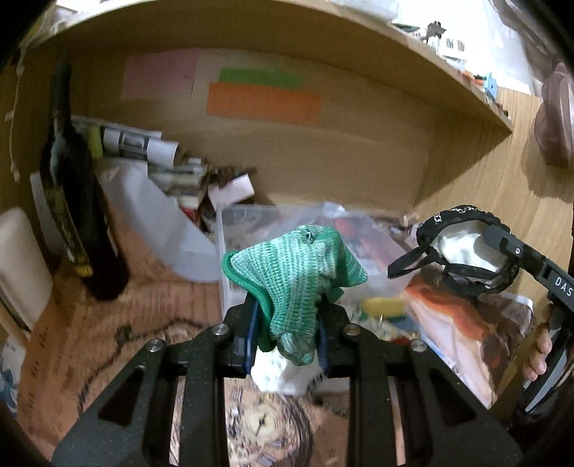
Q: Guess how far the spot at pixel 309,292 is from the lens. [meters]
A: About 0.092 meters.
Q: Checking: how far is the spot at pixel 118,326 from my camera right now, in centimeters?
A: About 18.2 centimeters.
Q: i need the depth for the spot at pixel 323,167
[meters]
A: About 0.432 meters.
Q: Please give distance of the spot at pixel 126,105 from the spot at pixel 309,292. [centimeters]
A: About 43.7 centimeters.
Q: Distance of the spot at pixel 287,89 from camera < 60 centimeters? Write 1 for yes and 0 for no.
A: 1
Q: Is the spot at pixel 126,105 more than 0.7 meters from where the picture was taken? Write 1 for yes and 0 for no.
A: 0
